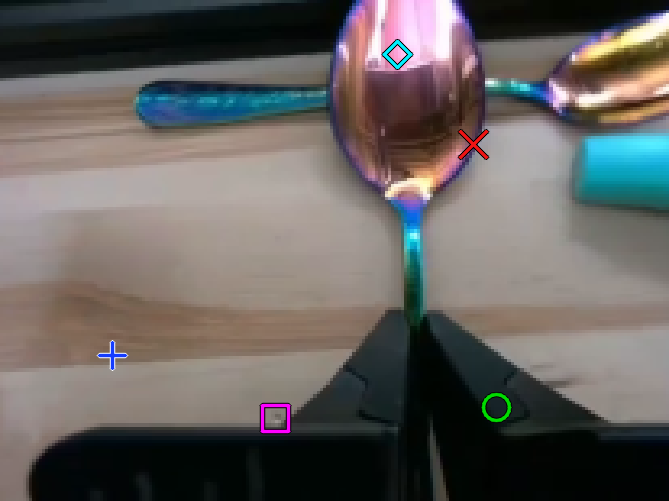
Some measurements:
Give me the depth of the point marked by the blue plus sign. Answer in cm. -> 11.3 centimetres
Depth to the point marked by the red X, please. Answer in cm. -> 11.2 centimetres
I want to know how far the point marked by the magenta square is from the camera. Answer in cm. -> 10.4 centimetres
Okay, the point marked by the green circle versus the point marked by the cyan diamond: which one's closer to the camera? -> the point marked by the green circle
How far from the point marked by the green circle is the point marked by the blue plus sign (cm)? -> 9.2 centimetres
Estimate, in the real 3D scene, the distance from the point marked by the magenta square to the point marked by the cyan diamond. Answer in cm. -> 9.2 centimetres
